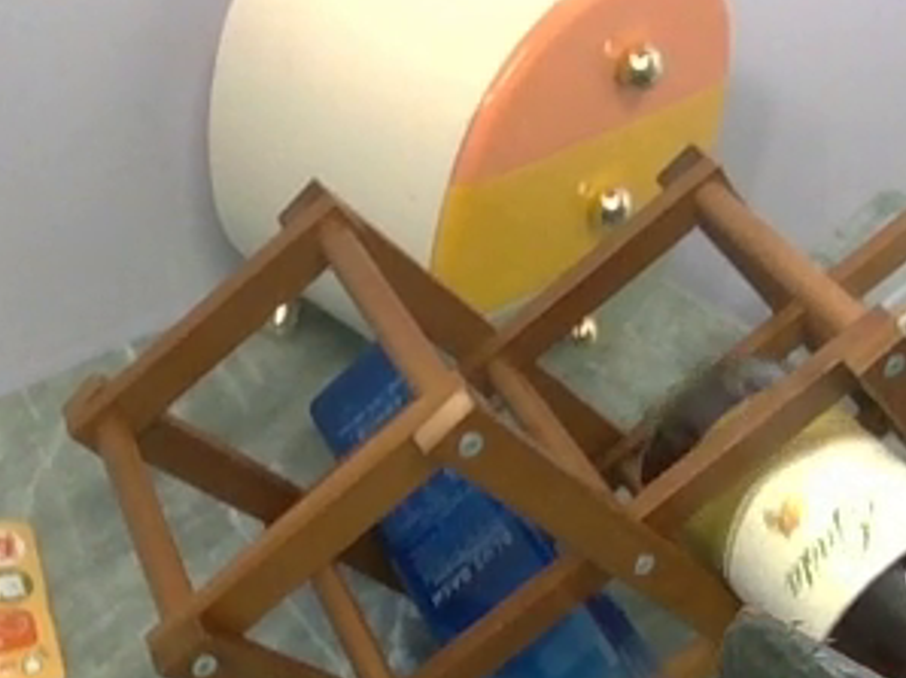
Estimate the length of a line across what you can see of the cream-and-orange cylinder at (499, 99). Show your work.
Actual span ≈ 23.9 cm
Endpoints: (226, 30), (683, 146)
Span in pixels = √((683 - 226)² + (146 - 30)²) = 471 px
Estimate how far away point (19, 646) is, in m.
0.571
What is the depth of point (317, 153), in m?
0.629
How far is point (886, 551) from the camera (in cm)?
41.7
